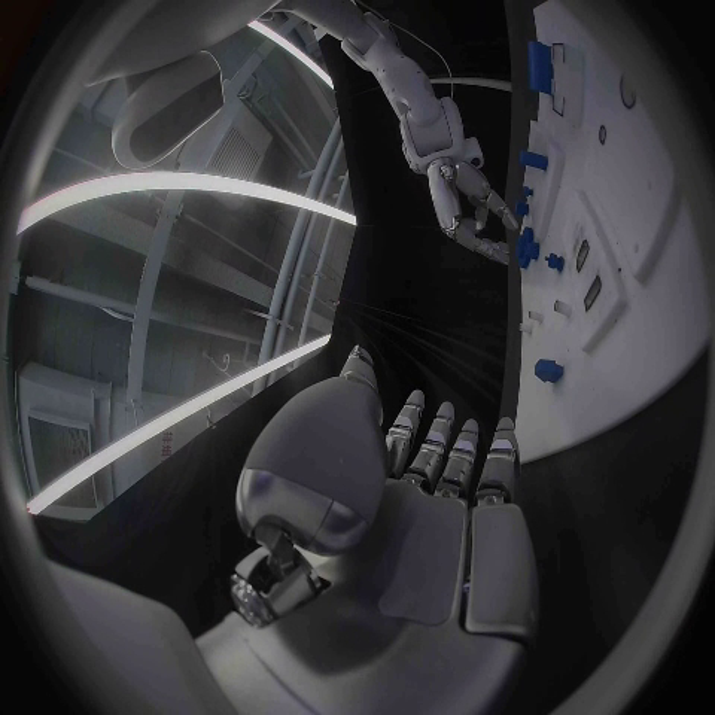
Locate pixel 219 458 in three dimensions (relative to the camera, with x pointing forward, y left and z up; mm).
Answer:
(685, 581, -326)

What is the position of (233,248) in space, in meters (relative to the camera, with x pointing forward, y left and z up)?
(1.913, 1.445, 1.007)

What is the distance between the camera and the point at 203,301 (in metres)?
1.701

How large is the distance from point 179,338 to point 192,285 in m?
0.459

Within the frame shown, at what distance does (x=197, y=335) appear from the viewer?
1746 millimetres

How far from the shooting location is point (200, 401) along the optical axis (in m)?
1.146

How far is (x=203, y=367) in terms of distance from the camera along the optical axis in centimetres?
185.1

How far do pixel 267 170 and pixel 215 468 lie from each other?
2.856m

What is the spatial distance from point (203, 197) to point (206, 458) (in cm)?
211.8

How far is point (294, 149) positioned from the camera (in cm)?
224.6

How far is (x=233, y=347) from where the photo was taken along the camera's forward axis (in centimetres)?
208.5

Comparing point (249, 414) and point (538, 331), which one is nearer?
point (538, 331)

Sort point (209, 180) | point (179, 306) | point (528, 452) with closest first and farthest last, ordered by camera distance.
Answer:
point (528, 452), point (209, 180), point (179, 306)

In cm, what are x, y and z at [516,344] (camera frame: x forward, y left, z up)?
(25.6, -23.4, 1.7)

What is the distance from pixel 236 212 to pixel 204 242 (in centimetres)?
46.6

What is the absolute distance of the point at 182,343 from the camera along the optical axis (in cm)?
162.6

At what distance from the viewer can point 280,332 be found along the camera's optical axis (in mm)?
2110

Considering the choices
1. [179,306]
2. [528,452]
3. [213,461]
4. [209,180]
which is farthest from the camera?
[179,306]

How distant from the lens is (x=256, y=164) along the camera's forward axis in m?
1.953

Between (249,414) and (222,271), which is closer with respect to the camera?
(249,414)

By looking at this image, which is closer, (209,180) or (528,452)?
(528,452)

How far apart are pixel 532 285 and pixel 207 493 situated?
3.220 feet

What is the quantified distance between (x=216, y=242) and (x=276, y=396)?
1.771 m
